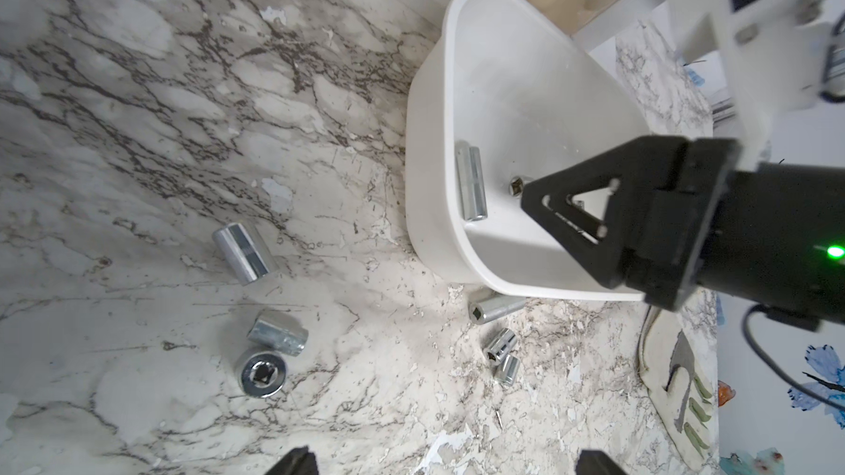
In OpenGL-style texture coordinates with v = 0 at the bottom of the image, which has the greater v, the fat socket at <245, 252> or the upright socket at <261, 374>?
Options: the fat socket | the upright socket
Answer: the fat socket
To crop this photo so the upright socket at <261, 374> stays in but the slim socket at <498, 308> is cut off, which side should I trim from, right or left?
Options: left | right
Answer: right
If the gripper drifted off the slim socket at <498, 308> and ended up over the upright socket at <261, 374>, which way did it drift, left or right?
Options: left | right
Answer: left
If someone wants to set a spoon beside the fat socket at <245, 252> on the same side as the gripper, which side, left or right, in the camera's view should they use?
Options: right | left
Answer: right
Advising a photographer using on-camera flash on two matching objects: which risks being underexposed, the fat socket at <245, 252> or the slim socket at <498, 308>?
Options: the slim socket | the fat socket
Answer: the slim socket
